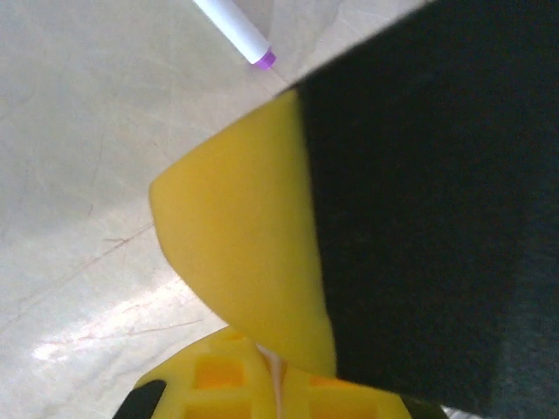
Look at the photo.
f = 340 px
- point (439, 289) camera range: 3.4 centimeters
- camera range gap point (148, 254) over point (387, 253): 9.8 centimeters
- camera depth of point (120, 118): 11.6 centimeters
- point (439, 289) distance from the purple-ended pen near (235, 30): 11.6 centimeters
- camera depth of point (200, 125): 13.1 centimeters
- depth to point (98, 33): 10.7 centimeters
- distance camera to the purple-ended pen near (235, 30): 12.1 centimeters
